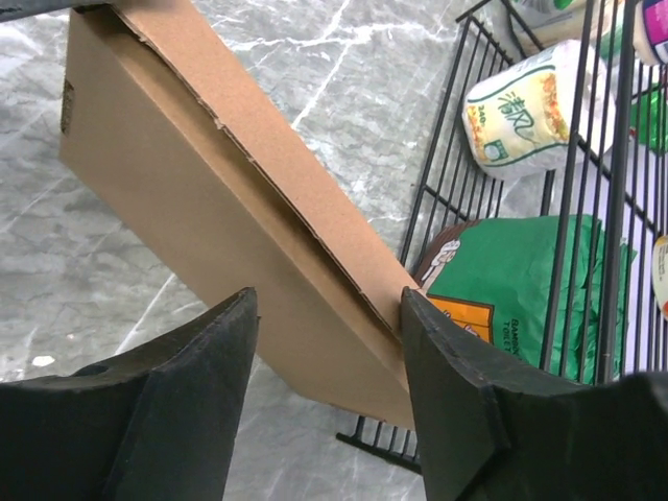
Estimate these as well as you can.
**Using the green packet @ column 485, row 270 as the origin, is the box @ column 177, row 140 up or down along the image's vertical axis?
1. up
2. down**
1.

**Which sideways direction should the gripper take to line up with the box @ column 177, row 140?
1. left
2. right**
1.

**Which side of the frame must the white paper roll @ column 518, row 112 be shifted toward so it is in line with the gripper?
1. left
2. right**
1.

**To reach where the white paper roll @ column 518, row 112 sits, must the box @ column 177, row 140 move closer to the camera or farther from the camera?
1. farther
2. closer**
1.

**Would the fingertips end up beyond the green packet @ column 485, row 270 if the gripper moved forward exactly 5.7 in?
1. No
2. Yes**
2.

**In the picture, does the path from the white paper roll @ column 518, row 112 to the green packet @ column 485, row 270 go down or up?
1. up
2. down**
2.

